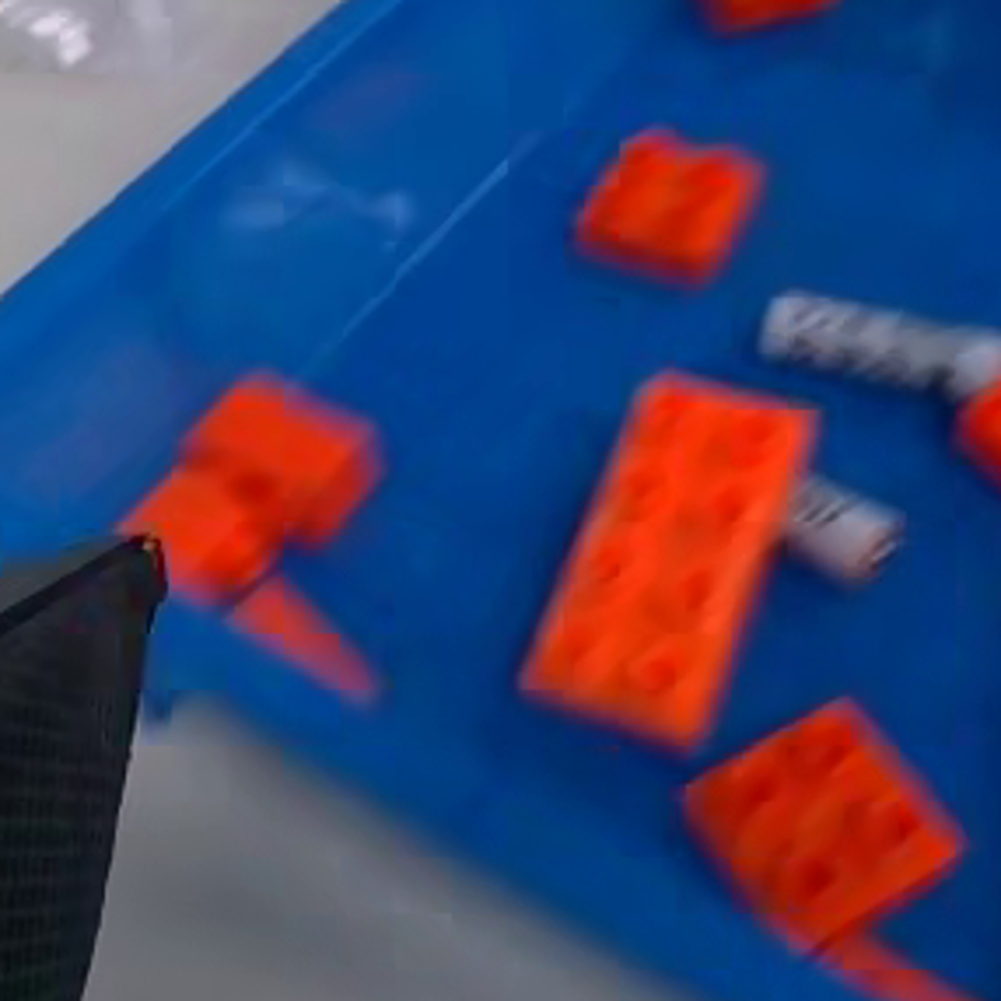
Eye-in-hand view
The battery at pixel <838, 533> — how wide is it in reality? Give it in millimetres. Leave out the unit.

18

depth of the battery at pixel <838, 533>
Give it in millimetres. Leave out the unit.

230

